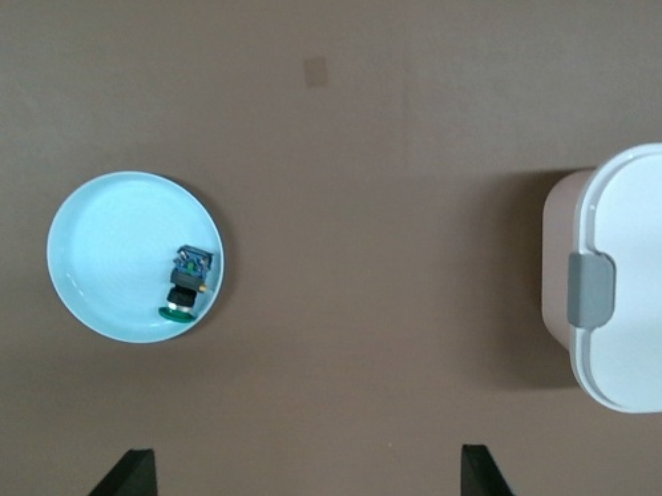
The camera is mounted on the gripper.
[INFO] pixel (434, 395) distance to camera (centimeters): 59.6
[INFO] pixel (420, 21) distance from lens (centimeters): 53.5
[INFO] Euclidean pixel (382, 455)–pixel (249, 258) (centimeters): 28.2
[INFO] camera-to-pixel (286, 208) distance (centimeters): 56.2
[INFO] estimated depth of pixel (382, 455) (centimeters): 60.7
[INFO] depth to pixel (249, 258) (centimeters): 57.0
